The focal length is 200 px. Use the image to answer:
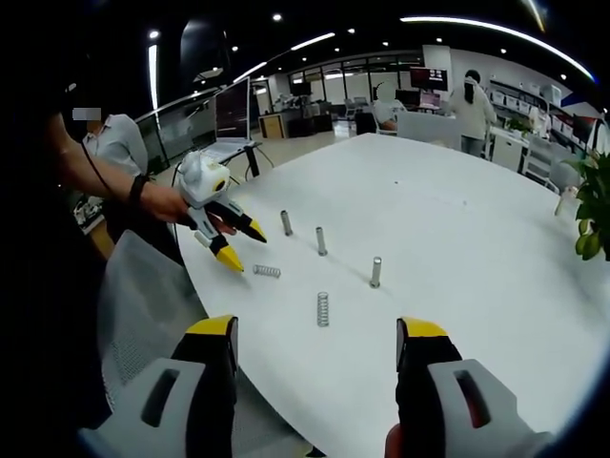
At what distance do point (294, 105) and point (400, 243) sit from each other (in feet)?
17.889

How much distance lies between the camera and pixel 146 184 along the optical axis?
0.264 meters

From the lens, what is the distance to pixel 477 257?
0.965ft

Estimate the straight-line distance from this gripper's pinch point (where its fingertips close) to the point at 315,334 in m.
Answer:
0.147

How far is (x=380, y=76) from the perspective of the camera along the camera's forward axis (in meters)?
4.241

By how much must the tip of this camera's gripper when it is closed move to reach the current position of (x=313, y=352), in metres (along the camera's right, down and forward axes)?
(-0.004, 0.093, 0.105)

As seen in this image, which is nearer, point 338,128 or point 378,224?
point 378,224

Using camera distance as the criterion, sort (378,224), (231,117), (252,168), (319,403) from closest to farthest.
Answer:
(319,403) < (378,224) < (231,117) < (252,168)

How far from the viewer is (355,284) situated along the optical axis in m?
0.307

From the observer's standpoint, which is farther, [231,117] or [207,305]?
[231,117]

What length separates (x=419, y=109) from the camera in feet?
8.382

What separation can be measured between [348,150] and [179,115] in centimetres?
610.8

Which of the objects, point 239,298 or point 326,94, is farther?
point 326,94

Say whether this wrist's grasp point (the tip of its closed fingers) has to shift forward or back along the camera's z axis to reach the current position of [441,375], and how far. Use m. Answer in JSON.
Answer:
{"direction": "back", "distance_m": 0.082}

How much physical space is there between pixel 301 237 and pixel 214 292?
0.208m

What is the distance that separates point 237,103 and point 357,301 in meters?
0.720

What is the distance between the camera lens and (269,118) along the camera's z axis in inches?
181.20

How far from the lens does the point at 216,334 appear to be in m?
0.079

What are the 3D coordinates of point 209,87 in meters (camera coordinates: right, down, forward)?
(-3.071, -4.326, 4.228)

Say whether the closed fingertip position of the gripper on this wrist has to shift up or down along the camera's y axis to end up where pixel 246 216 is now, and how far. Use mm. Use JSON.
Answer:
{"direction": "up", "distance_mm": 94}

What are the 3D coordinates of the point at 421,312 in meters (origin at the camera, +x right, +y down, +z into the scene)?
(0.157, 0.114, 0.245)

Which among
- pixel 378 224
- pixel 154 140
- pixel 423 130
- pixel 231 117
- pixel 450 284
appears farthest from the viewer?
pixel 154 140

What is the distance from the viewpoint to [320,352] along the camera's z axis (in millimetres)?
229

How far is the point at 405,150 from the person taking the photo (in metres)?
0.812

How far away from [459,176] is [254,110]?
599.5cm

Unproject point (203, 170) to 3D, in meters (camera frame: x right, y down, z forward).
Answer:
(-0.166, -0.096, 0.264)

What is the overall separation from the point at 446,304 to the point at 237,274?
1.200ft
